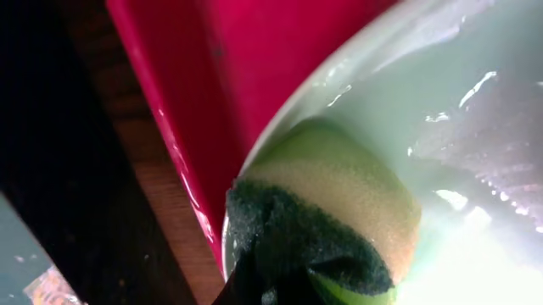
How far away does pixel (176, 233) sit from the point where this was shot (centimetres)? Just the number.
12.2
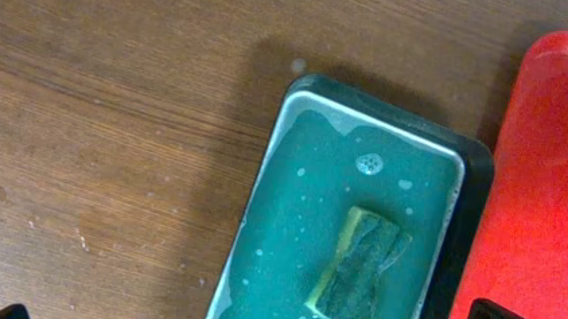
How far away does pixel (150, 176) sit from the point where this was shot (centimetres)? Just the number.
35.0
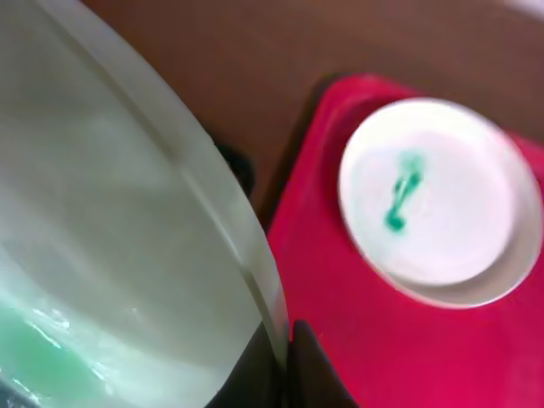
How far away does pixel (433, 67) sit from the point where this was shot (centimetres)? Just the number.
38.8
